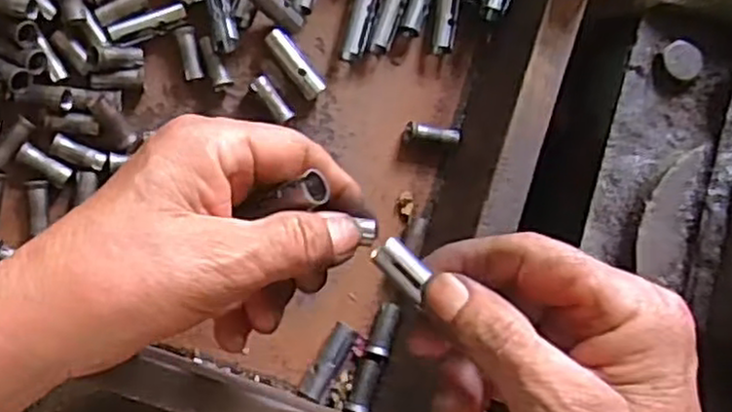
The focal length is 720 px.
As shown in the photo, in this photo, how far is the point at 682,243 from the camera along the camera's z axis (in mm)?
344

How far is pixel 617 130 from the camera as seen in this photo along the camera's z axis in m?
0.36

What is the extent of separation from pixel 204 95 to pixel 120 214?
13.7 centimetres

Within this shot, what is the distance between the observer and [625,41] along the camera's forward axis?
372 mm

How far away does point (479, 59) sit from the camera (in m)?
0.38

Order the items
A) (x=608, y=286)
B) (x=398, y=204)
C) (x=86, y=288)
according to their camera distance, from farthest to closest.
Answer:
(x=398, y=204) > (x=608, y=286) > (x=86, y=288)

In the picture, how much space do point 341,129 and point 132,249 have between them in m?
0.17

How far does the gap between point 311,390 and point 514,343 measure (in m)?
0.13

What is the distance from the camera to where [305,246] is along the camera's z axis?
230 millimetres

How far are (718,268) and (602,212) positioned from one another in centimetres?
5.0

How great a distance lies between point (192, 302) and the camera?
0.21 meters

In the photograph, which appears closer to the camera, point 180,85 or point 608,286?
point 608,286

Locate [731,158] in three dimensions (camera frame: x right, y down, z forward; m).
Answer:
(0.156, -0.021, 0.347)

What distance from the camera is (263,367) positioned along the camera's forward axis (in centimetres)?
33.1

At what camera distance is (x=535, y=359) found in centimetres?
23.1

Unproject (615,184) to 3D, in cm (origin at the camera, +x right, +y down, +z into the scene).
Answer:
(11.1, -1.0, 35.5)

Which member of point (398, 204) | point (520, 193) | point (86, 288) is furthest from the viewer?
point (398, 204)

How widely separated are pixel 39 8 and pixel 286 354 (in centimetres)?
19.3

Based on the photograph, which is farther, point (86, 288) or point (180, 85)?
point (180, 85)

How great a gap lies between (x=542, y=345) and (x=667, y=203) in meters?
0.14

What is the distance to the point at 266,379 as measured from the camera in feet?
1.09

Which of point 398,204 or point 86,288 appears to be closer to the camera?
point 86,288

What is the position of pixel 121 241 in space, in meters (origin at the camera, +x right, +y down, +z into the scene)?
(-0.073, 0.010, 0.203)
